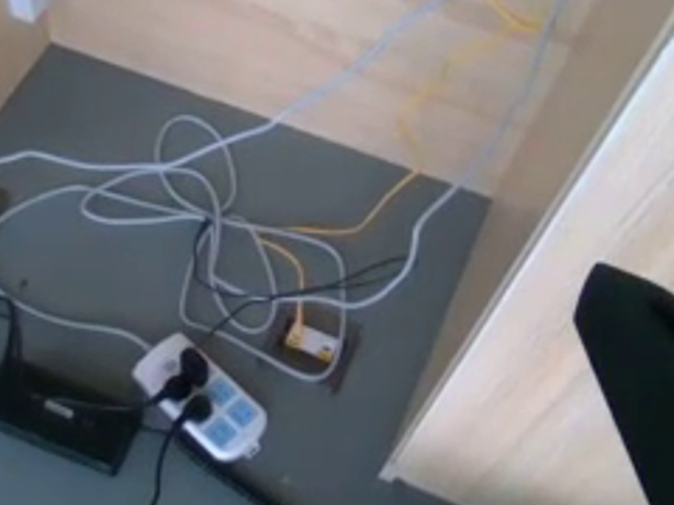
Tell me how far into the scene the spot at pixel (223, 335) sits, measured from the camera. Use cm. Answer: 115.7
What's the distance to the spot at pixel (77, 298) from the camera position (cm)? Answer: 115.3
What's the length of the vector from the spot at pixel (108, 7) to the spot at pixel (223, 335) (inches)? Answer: 18.8
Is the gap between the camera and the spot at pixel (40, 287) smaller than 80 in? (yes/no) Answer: yes
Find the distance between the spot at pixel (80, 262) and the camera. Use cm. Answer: 117.6
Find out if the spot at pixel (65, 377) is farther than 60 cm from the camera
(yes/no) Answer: yes
